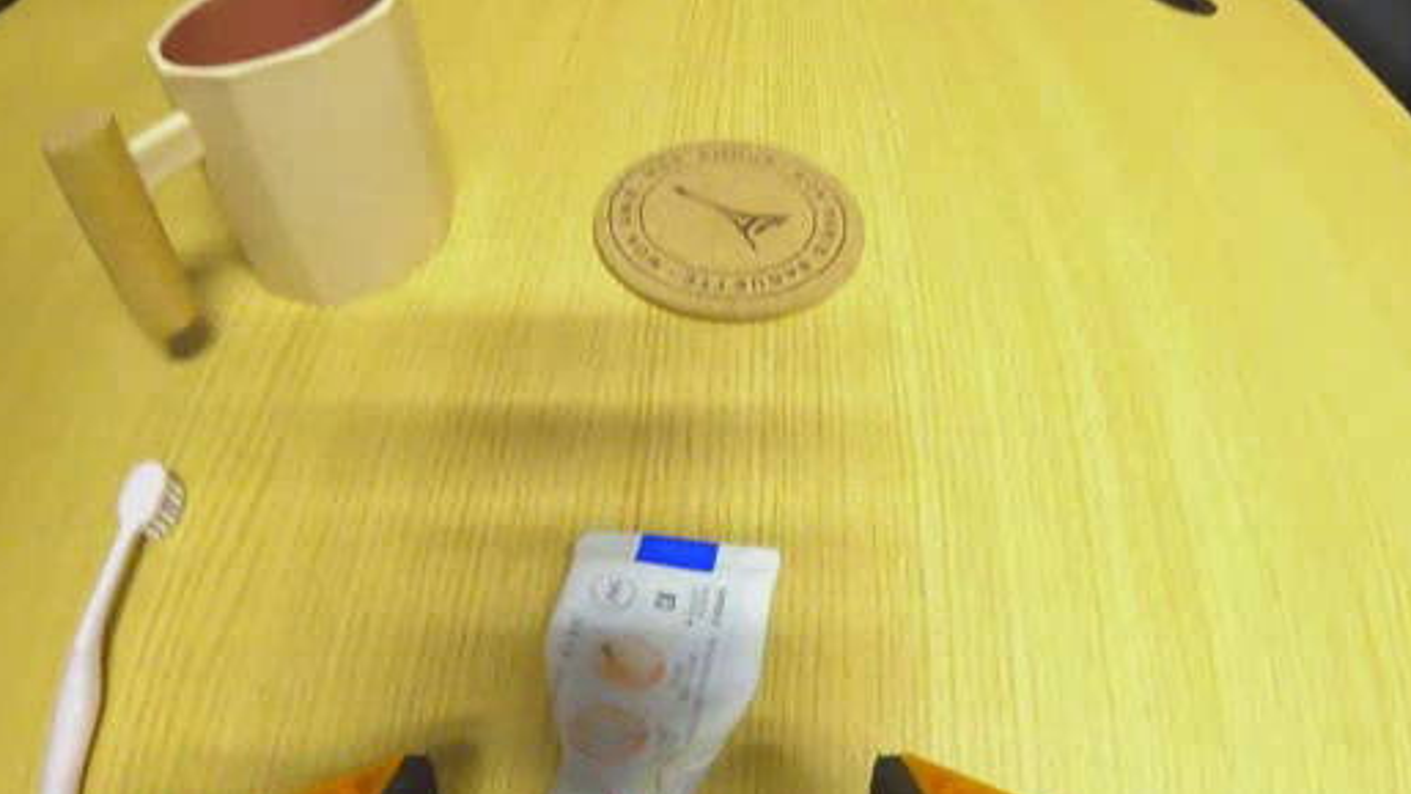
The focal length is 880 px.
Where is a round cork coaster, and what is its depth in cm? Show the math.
Location: (728, 229)
Edges: (597, 232), (860, 232)
Size in the image = 860 - 597 = 263 px
Physical size ≈ 8.8 cm
Depth = focal length · physical size / size in the image = 880 · 8.8 / 263 = 29.4 cm
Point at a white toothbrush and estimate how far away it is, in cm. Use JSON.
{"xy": [86, 701], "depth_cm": 18.1}
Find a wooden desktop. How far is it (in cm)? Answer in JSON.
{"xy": [1222, 482], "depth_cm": 22.1}
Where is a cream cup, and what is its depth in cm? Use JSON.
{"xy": [295, 119], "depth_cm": 21.4}
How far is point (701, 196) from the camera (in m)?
0.298
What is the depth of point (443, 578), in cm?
21.4
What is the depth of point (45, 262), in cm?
29.6
